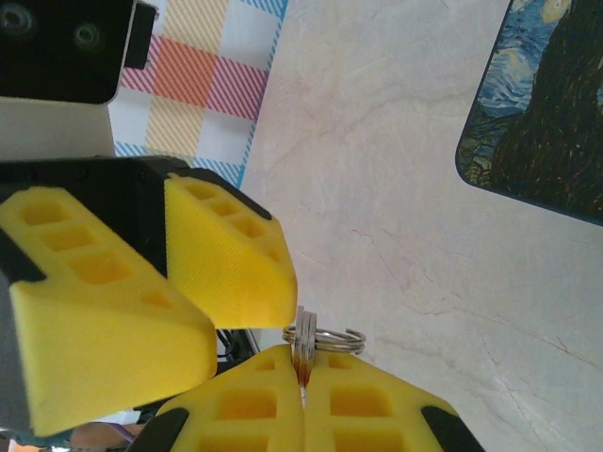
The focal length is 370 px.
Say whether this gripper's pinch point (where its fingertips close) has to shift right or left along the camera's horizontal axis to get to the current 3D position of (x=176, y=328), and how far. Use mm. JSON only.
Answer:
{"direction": "left", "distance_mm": 26}

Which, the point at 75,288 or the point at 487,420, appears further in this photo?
the point at 487,420

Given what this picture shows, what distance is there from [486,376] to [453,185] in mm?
121

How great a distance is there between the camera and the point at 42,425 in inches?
2.89

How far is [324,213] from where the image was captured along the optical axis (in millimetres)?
393

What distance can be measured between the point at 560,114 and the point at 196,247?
0.425 ft

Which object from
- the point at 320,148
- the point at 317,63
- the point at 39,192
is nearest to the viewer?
the point at 39,192

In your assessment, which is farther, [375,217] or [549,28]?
[375,217]

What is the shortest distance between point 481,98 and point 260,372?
0.455ft

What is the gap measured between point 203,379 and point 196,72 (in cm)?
61.1

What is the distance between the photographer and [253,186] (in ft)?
1.950

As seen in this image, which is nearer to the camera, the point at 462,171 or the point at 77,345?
the point at 77,345

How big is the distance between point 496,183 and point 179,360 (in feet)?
0.419

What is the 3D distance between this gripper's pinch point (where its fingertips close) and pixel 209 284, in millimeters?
46

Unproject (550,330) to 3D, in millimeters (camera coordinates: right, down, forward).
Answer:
(129, 53, 186)

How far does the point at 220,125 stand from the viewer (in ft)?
2.136

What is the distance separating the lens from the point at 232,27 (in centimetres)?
59.1

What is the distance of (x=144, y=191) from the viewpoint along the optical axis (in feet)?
0.446

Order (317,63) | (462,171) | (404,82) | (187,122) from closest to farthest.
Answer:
(462,171)
(404,82)
(317,63)
(187,122)

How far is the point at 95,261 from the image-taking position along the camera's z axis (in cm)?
8.2

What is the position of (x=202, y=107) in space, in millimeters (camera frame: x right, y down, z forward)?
(-161, -203, 627)

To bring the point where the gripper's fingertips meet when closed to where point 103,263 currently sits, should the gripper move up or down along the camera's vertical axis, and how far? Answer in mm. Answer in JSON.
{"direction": "up", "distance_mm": 27}

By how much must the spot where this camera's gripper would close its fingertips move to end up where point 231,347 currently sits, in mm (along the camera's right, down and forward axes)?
(-102, 150, 473)

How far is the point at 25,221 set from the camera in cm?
8.7

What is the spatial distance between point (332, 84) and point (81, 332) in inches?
15.41

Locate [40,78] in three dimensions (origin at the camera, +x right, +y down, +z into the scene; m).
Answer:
(-0.077, -0.045, 0.110)

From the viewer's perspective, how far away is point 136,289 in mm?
78
